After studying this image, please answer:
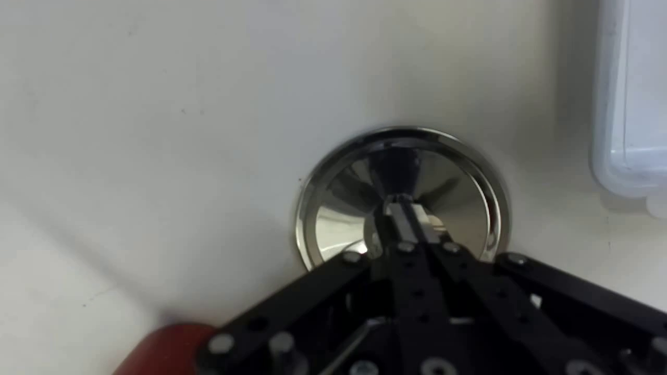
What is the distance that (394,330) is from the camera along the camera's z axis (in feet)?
0.305

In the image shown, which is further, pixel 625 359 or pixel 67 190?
pixel 67 190

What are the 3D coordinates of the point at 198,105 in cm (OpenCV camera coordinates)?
(-6.3, -3.9, 17.7)

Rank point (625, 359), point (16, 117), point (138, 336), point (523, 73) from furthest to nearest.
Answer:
point (138, 336) → point (16, 117) → point (523, 73) → point (625, 359)

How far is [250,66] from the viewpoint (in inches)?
6.69

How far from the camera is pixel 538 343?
79 mm

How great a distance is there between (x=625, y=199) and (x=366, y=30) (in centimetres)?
13.7

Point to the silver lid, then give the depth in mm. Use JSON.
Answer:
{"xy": [464, 203], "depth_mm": 177}

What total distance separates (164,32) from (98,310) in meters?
0.154

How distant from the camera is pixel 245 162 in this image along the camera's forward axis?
0.596 ft

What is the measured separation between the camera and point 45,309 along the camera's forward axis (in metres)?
0.216

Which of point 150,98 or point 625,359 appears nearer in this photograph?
point 625,359

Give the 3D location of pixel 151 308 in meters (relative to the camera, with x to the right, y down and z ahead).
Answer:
(-0.100, 0.065, 0.209)

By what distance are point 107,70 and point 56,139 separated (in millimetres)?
45

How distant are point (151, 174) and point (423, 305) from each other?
0.150 metres

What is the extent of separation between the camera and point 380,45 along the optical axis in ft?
0.534

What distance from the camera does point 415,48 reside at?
16.2 centimetres

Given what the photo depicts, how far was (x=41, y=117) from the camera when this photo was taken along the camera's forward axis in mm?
186
